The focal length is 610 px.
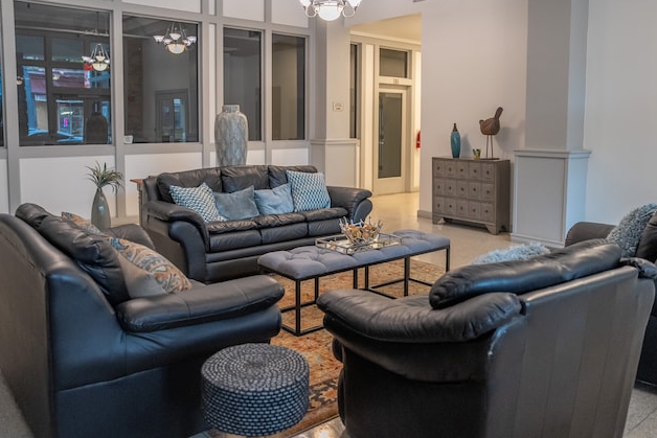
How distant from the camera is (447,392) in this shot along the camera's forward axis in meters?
1.97

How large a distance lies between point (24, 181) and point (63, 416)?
534cm

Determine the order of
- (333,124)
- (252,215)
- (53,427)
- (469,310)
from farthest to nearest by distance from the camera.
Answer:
(333,124) > (252,215) > (53,427) > (469,310)

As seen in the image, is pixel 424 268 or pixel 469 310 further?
pixel 424 268

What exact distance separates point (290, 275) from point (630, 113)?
14.4ft

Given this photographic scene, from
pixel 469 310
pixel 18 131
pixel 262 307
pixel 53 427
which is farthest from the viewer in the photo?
pixel 18 131

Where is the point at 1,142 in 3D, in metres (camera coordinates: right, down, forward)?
(-3.56, -0.83, 6.67)

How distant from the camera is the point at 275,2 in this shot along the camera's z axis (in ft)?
28.6

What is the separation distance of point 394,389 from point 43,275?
131 centimetres

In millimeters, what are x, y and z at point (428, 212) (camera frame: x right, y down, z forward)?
(1397, -88, 8578)

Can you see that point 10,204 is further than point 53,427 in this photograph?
Yes

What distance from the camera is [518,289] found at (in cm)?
194

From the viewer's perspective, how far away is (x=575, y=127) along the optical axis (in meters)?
6.51

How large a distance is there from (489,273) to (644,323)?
0.83m

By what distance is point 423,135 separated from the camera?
870 centimetres

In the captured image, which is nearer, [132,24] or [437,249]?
[437,249]

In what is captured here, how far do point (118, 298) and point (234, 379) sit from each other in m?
0.65

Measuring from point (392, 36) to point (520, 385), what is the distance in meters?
9.27

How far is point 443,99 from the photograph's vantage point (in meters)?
8.29

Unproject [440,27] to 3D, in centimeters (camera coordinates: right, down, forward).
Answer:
(149, -254, 814)

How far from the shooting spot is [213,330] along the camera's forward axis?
99.4 inches

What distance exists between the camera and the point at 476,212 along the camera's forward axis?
25.1 ft

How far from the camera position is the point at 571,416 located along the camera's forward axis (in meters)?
2.13
